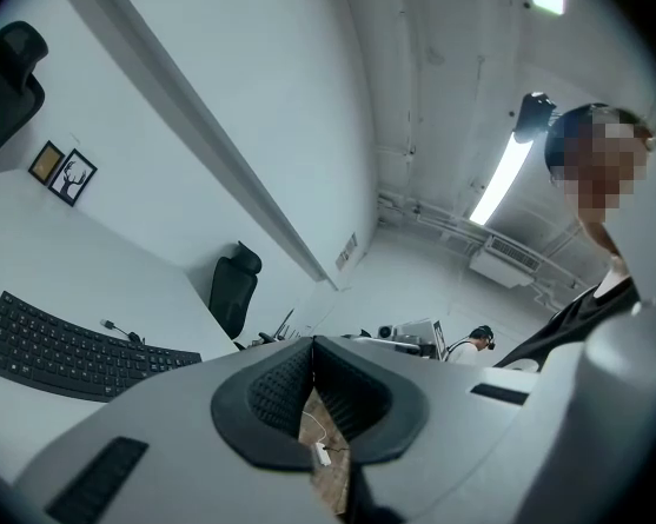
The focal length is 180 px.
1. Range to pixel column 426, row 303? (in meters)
2.52 m
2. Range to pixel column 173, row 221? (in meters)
0.72 m
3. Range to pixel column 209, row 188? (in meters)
0.81 m
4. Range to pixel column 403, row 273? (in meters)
2.80 m
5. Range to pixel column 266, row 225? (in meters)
1.28 m
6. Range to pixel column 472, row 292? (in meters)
2.40 m
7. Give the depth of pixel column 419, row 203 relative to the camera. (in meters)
2.34 m
